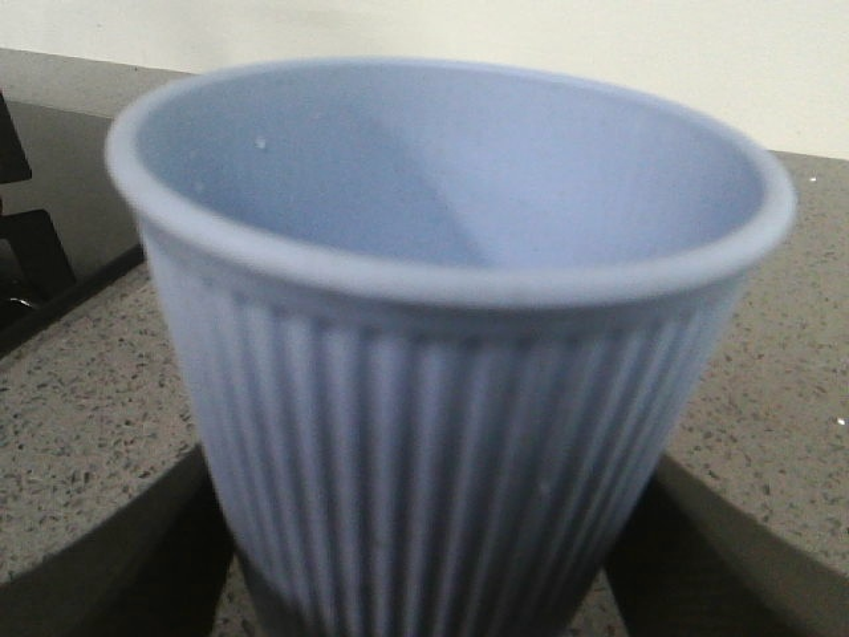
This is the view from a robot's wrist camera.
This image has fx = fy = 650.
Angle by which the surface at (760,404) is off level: 0°
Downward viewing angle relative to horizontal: 38°
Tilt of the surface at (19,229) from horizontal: 1°
